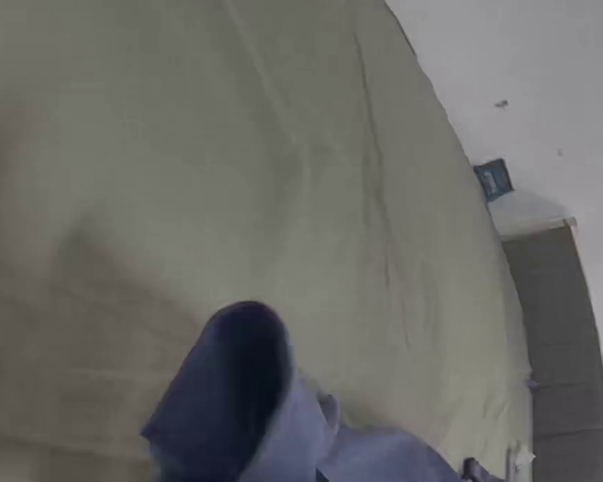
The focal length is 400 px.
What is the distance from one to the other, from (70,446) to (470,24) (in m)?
1.223

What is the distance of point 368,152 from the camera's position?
39.6 cm

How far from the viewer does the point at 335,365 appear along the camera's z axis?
243 millimetres

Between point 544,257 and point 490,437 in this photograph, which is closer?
point 490,437

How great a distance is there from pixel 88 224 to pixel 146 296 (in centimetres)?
3.6

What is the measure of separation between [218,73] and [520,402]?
3.813 ft

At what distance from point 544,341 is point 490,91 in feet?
2.707

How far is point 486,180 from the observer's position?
138.9 centimetres

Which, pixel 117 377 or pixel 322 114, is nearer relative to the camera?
pixel 117 377

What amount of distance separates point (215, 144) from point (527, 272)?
1.466 m

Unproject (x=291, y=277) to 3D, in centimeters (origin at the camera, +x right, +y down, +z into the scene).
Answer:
(-0.6, 2.1, 22.8)

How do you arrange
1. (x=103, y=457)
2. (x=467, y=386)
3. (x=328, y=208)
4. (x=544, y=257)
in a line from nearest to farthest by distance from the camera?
(x=103, y=457) → (x=328, y=208) → (x=467, y=386) → (x=544, y=257)

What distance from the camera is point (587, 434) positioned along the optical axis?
2.939 feet

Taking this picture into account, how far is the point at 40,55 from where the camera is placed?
5.08 inches

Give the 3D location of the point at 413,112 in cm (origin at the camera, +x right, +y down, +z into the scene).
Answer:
(19.9, -23.2, 67.5)

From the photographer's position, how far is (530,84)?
105.5 cm

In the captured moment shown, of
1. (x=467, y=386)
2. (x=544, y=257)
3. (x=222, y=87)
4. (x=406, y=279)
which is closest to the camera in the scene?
(x=222, y=87)

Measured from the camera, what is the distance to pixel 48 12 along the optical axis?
0.134 meters

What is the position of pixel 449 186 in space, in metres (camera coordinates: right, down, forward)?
(0.294, -0.114, 0.761)

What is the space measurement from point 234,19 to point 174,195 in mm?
160

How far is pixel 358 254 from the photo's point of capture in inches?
12.25

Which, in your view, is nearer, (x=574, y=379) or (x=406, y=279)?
(x=406, y=279)

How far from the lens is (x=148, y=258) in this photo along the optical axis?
0.501ft
